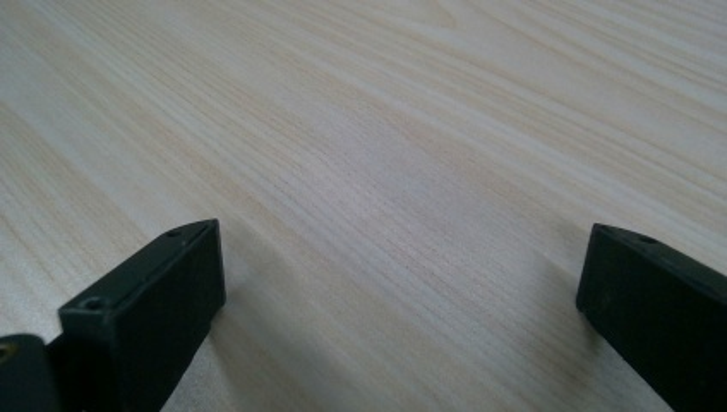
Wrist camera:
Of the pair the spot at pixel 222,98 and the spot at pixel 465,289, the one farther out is the spot at pixel 222,98.
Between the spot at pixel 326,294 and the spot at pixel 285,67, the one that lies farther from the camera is the spot at pixel 285,67.
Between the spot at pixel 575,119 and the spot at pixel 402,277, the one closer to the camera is the spot at pixel 402,277.
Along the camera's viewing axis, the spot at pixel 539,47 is 140mm out.
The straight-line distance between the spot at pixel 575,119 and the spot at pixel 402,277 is 81mm.
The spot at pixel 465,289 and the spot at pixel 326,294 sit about 37mm from each other.
